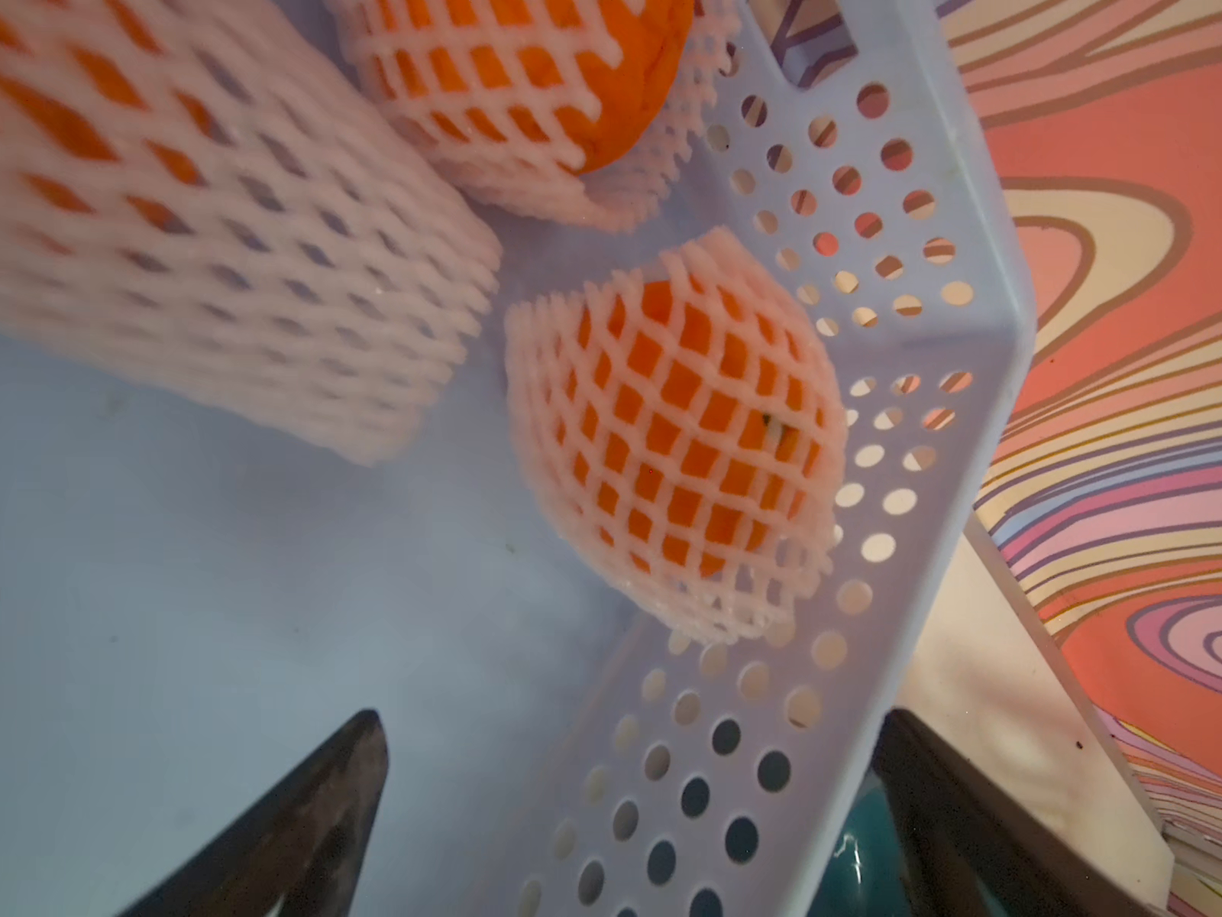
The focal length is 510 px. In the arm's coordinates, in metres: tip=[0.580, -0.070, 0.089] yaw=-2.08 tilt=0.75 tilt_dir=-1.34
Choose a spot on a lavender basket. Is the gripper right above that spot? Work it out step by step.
Lavender basket: at (919, 261)
Where the gripper would land: (503, 638)
Offset right in the picture ≈ 0.107 m
Offset up in the picture ≈ 0.106 m
Picture right, in the arm's axes = (cos(yaw), sin(yaw)) = (cos(-2.08), sin(-2.08)) = (-0.487, -0.873)
Picture up, in the arm's axes = (-sin(yaw), cos(yaw)) = (0.873, -0.487)
Move = offset right × picture right + offset up × picture up = 0.107 × (-0.487, -0.873) + 0.106 × (0.873, -0.487) = (0.040, -0.145) m
Target = tip + move = (0.580, -0.070) + (0.040, -0.145) = (0.620, -0.215) m
Length of the move = √(0.040² + (-0.145)²) = 0.150 m
Lined up (within 0.02 m)? 0.150 ≥ 0.02, so no
